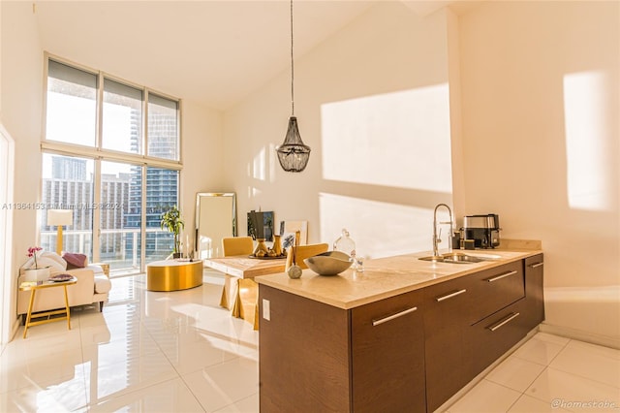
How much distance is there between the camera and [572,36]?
110 inches

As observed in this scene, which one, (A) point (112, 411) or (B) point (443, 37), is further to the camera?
(B) point (443, 37)

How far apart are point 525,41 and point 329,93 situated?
267 cm

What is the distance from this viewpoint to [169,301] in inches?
171

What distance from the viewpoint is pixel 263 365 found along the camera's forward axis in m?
1.67

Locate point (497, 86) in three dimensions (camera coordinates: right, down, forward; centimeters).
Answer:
(207, -132, 327)

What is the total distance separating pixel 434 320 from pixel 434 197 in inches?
84.2

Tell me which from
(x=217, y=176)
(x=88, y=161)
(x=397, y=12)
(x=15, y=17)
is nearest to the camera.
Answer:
(x=15, y=17)

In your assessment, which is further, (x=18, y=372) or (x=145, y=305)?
(x=145, y=305)

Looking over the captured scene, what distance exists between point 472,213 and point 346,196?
1.77 meters

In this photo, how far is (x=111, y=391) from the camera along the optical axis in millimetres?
2117

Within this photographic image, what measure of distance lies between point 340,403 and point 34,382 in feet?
8.16

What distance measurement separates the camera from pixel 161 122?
6.94 metres

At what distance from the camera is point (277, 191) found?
6.05 m

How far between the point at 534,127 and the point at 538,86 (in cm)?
40

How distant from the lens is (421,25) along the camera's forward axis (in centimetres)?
364

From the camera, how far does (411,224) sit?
373cm

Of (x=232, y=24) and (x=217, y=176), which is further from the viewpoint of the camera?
(x=217, y=176)

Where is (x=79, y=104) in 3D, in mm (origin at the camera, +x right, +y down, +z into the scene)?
(-4410, -1959, 5676)

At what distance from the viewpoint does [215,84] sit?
260 inches

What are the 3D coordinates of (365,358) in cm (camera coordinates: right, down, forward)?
(24, 65, 127)

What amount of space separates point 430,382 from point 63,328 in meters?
3.89

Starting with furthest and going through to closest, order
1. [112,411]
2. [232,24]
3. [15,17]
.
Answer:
[232,24], [15,17], [112,411]
